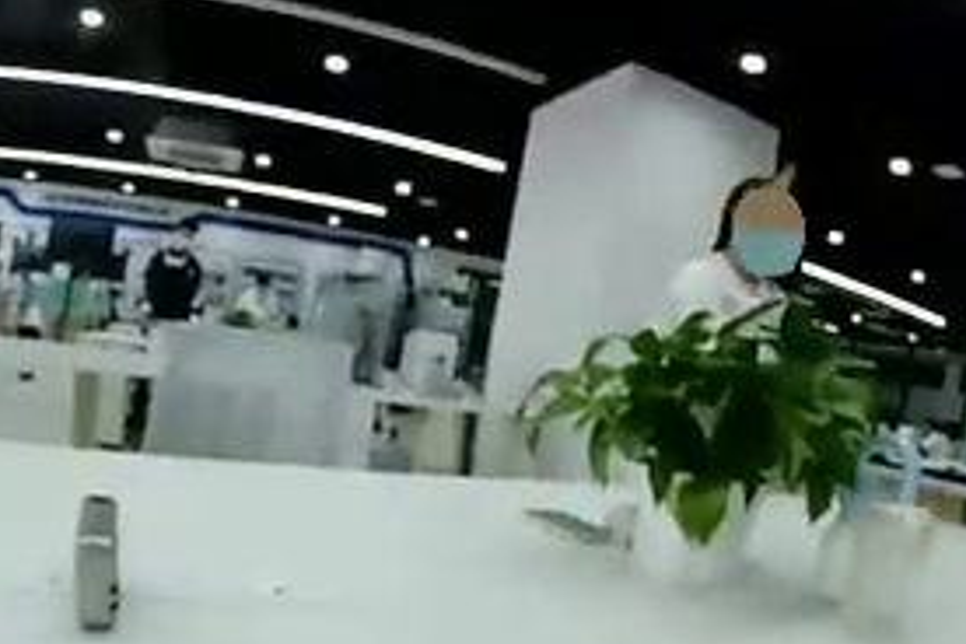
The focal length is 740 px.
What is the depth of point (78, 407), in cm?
215.9
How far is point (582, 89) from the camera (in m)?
3.17
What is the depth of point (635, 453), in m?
0.79
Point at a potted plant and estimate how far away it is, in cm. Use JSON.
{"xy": [736, 407], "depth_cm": 73.3}
